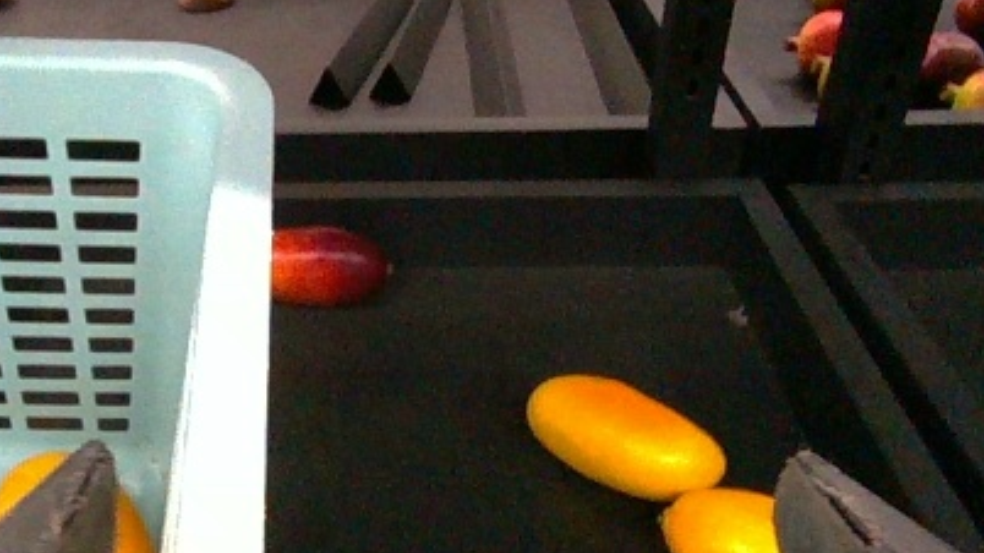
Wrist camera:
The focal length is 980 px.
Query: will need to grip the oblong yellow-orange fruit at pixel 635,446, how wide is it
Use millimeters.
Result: 63
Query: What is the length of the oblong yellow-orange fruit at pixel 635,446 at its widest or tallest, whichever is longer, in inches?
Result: 4.8
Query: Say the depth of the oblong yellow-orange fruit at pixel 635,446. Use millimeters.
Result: 594
